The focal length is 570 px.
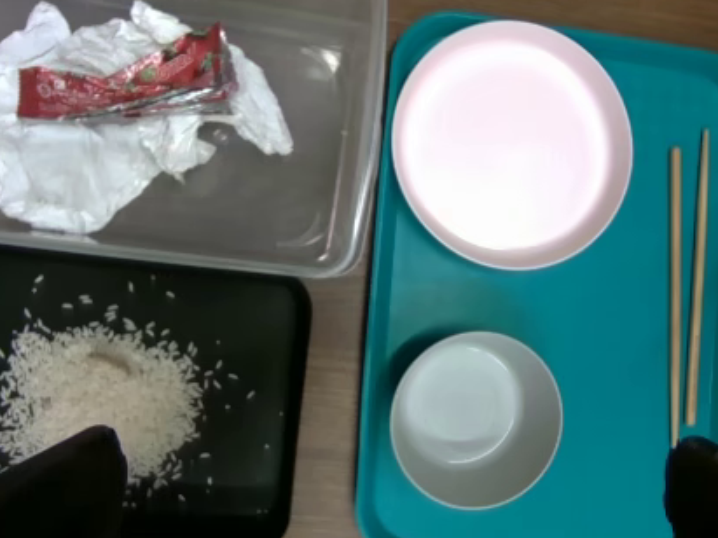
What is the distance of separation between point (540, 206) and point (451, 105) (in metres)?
0.10

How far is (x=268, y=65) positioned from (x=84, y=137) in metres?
0.13

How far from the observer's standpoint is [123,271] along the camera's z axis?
408 millimetres

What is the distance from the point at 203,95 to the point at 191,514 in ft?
0.94

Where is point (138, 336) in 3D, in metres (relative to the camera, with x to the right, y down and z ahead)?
(-0.153, 0.047, 0.408)

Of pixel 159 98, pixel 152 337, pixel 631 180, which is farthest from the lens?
pixel 631 180

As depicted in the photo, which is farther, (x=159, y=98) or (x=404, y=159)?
(x=404, y=159)

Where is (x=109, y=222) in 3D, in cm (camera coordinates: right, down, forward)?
(-17.2, -3.2, 40.5)

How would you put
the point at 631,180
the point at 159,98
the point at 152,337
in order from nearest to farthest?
the point at 159,98, the point at 152,337, the point at 631,180

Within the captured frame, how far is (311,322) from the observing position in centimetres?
42.1

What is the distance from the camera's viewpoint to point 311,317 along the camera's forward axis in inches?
16.54

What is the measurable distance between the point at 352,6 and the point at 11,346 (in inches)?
12.70

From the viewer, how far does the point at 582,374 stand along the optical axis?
437mm

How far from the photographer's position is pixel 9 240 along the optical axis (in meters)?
0.36

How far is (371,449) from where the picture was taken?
1.370 feet

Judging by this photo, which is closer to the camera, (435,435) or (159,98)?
(159,98)

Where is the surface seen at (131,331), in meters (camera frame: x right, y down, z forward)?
(-0.158, 0.043, 0.408)

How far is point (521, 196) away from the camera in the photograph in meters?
0.43

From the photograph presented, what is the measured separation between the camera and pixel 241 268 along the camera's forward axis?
0.32m

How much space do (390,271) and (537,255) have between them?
0.11m

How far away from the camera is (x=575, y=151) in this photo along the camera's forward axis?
43.7cm

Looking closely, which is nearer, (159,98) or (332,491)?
(159,98)

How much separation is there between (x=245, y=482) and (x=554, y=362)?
248 mm
